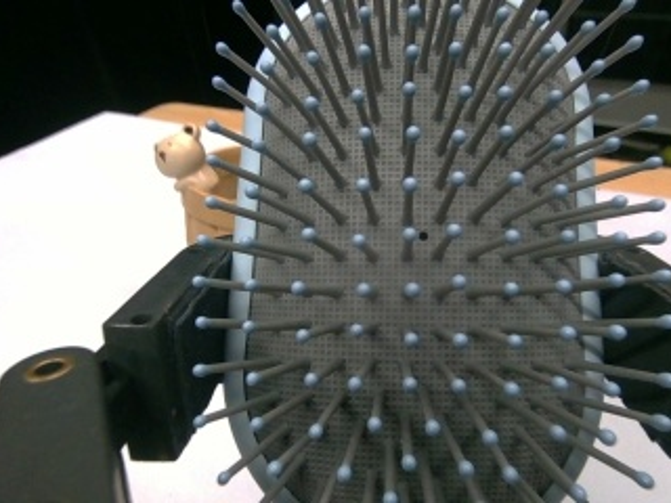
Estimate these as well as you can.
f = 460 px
Q: distance from camera to pixel (x=170, y=472) (cm)? Reply in plain English.
A: Looks like 20.9 cm.
Q: Does pixel (x=388, y=359) lie beyond 4.8 cm of the camera? Yes or no?
A: Yes.
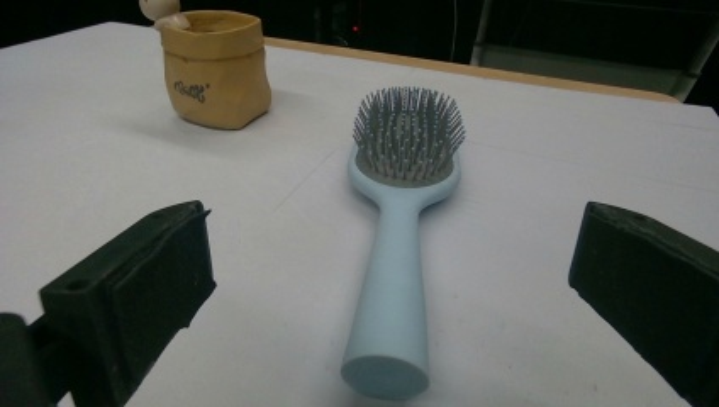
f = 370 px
Q: distance from camera to pixel (x=601, y=333) (cm)? Reply in plain English.
A: Looks like 16.0 cm.
Q: Does pixel (x=575, y=43) lie beyond 90 cm of the camera? Yes or no?
A: Yes.
